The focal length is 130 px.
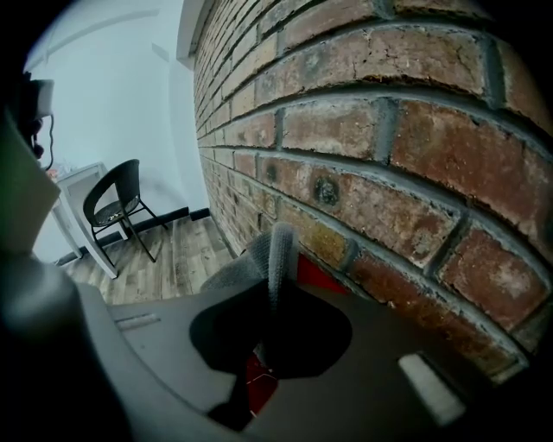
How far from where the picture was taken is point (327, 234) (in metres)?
0.14

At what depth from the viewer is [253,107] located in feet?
0.56

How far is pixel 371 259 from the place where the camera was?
99 mm

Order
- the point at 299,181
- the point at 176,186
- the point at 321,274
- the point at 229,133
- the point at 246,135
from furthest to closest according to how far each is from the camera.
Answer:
the point at 176,186
the point at 229,133
the point at 246,135
the point at 299,181
the point at 321,274

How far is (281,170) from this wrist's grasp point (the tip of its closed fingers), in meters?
0.13

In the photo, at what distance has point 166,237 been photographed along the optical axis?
94.4cm

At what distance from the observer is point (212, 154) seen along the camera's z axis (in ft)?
1.61

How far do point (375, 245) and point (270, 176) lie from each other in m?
0.16

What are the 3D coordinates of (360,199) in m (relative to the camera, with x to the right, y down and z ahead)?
(0.069, -0.014, 0.096)

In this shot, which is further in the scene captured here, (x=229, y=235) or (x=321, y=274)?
(x=229, y=235)

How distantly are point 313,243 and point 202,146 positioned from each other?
0.86m

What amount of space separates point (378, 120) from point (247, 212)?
1.008ft

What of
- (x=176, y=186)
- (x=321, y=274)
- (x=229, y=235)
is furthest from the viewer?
(x=176, y=186)

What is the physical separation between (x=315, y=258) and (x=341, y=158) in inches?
4.85

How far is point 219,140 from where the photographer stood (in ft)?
1.20

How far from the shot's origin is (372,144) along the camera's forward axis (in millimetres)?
74

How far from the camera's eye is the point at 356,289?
0.12 meters

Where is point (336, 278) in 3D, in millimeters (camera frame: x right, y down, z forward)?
(73, 75, 141)

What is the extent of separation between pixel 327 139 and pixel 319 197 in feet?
0.19

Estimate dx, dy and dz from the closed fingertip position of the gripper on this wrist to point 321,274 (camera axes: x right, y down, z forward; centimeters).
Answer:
(5.3, 0.5, 1.4)

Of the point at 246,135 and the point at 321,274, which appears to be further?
the point at 246,135

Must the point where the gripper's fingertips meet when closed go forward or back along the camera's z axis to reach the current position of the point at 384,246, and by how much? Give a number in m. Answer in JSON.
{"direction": "back", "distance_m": 0.019}

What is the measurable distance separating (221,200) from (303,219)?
20.69 inches

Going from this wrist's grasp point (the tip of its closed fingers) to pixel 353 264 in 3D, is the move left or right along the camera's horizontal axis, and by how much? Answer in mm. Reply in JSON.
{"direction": "right", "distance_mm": 86}

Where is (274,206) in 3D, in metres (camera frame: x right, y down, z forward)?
(-0.003, -0.016, 0.212)

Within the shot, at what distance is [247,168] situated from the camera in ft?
0.82
